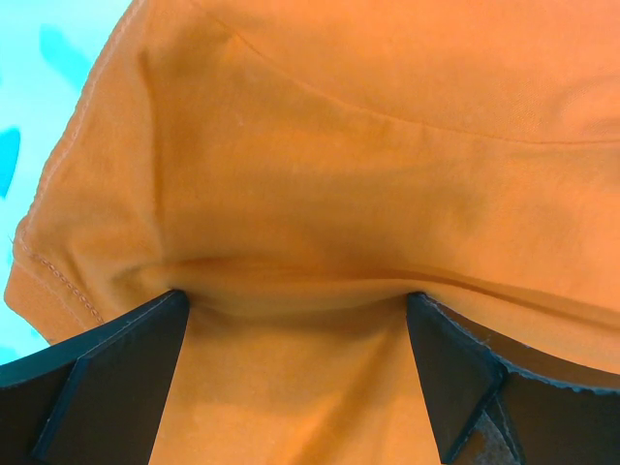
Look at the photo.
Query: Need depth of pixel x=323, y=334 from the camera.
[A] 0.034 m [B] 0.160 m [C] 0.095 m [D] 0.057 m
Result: [B]
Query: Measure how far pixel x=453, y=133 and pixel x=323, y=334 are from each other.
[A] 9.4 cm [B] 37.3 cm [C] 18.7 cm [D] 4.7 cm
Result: [A]
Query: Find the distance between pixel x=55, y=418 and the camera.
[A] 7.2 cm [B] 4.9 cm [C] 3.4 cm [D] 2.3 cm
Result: [A]
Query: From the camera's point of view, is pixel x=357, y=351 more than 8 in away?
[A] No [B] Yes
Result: [A]
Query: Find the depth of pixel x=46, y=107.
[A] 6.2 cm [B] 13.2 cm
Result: [B]
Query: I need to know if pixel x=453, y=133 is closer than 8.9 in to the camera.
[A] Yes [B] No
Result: [A]
